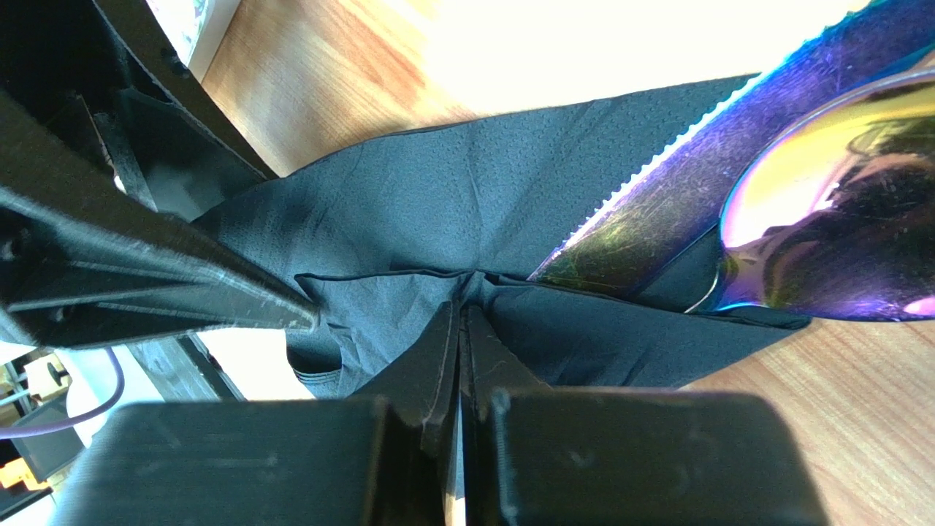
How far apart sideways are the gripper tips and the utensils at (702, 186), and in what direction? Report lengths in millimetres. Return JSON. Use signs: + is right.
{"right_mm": 48}
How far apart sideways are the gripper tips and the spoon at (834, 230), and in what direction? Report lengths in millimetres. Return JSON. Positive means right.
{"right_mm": 63}
